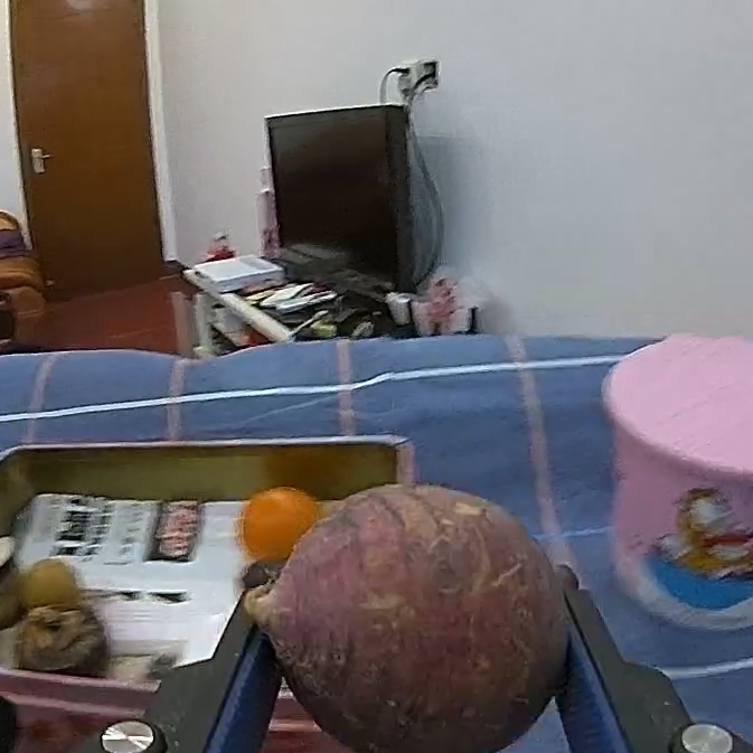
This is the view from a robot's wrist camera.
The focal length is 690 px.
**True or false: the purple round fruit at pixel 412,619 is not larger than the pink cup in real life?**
true

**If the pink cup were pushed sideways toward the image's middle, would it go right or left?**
left

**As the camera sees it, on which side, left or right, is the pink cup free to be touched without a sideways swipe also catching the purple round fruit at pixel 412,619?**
right

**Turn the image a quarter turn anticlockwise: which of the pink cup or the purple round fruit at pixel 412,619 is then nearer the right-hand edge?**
the purple round fruit

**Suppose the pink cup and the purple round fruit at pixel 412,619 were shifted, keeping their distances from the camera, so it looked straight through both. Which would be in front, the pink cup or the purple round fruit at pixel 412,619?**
the purple round fruit

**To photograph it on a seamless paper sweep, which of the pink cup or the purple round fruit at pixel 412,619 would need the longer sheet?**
the pink cup

